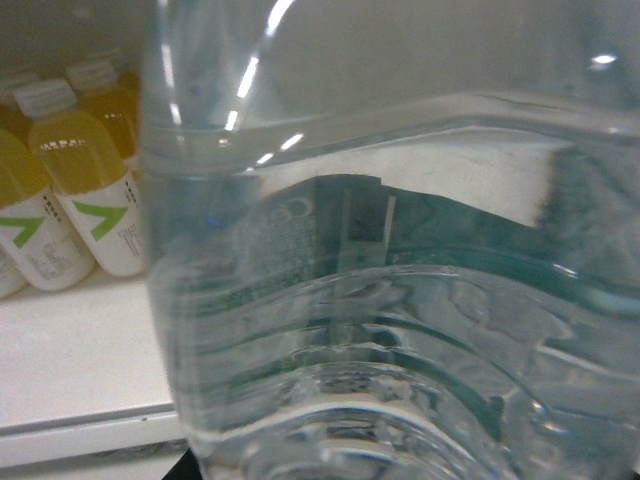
pixel (103, 326) depth from viewpoint: 367 millimetres.
which farther pixel (24, 278) or pixel (135, 382): Pixel (24, 278).
pixel (66, 203) camera range: 345 millimetres.
sensor-to-pixel (72, 352) distance: 348 millimetres.
farther item, pixel (61, 360) vs pixel (7, 303): Pixel (7, 303).
range pixel (7, 303) to pixel (135, 382): 205 millimetres.
